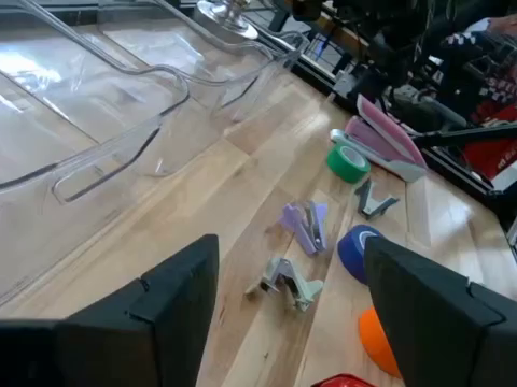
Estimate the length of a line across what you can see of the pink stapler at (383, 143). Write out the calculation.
Real size ≈ 15.1 cm
Opposite edges: (350, 120), (425, 173)
Size in pixels = √((425 − 350)² + (173 − 120)²) = 92 px
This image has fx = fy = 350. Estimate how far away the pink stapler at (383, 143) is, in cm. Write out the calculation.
Depth = focal length × real size ÷ size in pixels = 350 × 15.1 ÷ 92 = 57.4 cm
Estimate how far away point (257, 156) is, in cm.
42.2
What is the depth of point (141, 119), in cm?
36.2
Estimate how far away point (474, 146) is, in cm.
73.2
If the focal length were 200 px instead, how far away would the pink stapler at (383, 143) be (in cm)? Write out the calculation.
Depth = focal length × real size ÷ size in pixels = 200 × 15.1 ÷ 92 = 32.8 cm
